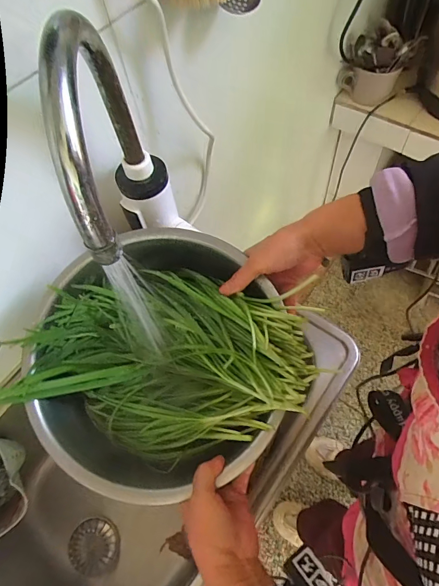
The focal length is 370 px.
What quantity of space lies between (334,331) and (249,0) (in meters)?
0.451

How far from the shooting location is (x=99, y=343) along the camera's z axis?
1.517ft

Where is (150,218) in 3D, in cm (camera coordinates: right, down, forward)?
(-9.2, -9.8, 48.9)

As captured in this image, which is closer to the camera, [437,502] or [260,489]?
[437,502]

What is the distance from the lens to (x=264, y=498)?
431 millimetres

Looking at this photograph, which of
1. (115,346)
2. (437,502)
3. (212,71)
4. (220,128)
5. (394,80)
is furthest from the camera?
(220,128)

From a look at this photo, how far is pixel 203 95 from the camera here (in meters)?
1.142

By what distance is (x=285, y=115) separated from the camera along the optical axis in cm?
120.8

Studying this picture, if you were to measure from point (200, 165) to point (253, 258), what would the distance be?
304 millimetres

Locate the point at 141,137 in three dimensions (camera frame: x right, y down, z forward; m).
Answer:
(-0.107, -0.213, 0.503)

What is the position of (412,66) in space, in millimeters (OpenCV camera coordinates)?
(456, -537, 869)

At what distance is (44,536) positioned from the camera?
562 millimetres

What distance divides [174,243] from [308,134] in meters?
1.047

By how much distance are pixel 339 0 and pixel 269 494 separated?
104.5 cm

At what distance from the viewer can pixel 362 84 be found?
91.4cm

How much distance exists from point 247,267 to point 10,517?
18.15 inches

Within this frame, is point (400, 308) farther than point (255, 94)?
Yes

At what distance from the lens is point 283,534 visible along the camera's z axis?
1108 millimetres

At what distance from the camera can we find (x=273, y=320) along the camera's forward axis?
366 mm

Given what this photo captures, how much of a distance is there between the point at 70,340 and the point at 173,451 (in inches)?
7.04

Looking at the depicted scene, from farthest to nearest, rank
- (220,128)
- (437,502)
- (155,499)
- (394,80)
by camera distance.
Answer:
1. (220,128)
2. (394,80)
3. (155,499)
4. (437,502)

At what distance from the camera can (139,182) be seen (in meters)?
0.447

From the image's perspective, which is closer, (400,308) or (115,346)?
(115,346)
